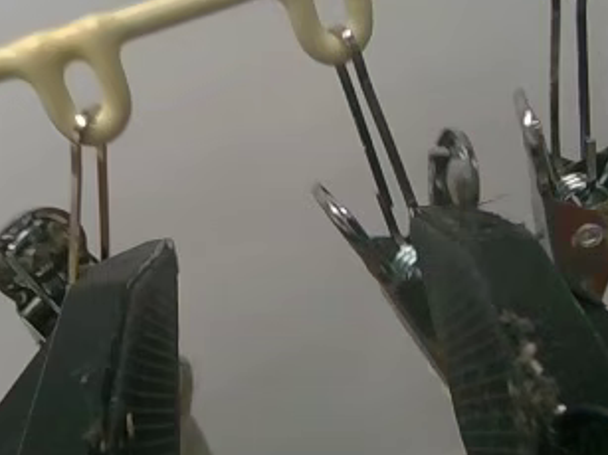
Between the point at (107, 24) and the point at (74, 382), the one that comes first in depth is the point at (74, 382).
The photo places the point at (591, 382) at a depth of 2.7 inches.
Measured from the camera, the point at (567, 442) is 2.6 inches away.
